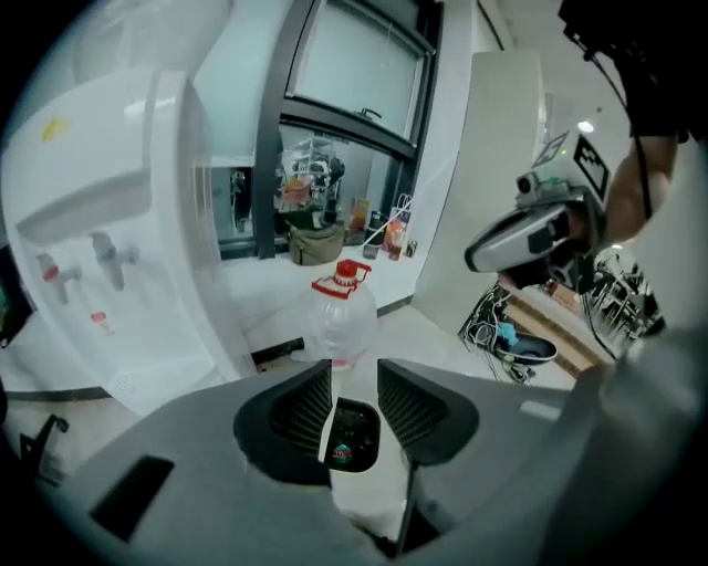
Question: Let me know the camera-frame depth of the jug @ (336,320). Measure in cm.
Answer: I'd say 45.9 cm.

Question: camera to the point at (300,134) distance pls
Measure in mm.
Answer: The camera is 648 mm from the point at (300,134).

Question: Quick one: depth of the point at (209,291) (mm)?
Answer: Estimated at 224 mm.

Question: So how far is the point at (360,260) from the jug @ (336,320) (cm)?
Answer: Close to 49.6 cm.

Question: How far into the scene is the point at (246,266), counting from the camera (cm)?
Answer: 64.9 cm or so.

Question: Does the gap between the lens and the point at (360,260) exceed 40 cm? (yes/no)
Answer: yes

